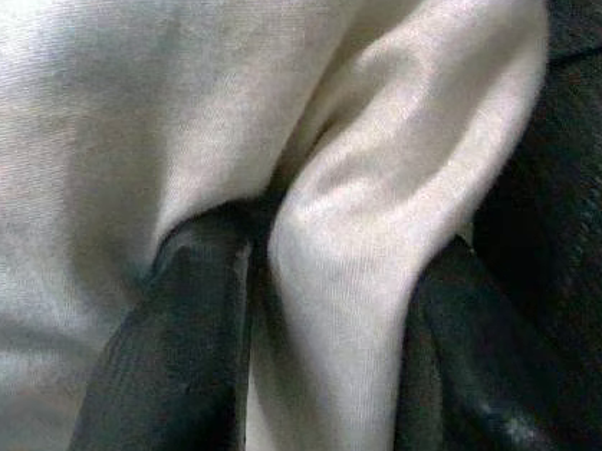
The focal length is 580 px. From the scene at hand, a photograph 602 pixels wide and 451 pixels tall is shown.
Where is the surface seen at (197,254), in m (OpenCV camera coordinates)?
(-0.013, 0.004, 0.072)

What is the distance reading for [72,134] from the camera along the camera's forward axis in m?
0.068

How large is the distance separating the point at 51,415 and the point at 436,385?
6.1cm

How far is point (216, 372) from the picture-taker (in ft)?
0.202

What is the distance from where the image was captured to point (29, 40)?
0.064 meters

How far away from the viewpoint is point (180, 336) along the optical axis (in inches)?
2.52

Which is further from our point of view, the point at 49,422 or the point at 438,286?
the point at 49,422

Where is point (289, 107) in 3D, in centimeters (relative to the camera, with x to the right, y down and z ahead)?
(-0.2, -1.5, 7.3)

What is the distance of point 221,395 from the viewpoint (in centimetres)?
6.0

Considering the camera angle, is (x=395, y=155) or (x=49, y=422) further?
(x=49, y=422)

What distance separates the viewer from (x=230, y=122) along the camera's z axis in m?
0.072

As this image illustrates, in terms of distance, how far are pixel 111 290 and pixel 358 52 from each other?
0.046 metres

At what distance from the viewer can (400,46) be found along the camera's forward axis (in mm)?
69

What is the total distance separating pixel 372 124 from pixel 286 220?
16 mm

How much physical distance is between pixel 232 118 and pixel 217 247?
0.054 ft

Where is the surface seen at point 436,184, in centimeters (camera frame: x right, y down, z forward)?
(1.6, -0.5, 7.2)

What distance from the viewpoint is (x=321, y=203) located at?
0.241ft

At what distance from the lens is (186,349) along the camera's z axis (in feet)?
0.206
